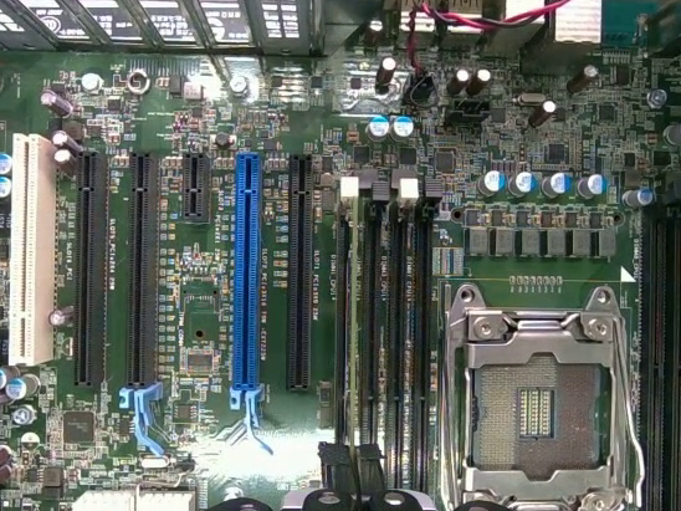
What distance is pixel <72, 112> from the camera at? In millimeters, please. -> 194 millimetres
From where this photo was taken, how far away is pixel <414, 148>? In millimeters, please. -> 200 millimetres
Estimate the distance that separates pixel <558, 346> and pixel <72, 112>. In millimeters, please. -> 214 millimetres
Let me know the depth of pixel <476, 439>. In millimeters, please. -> 193 millimetres
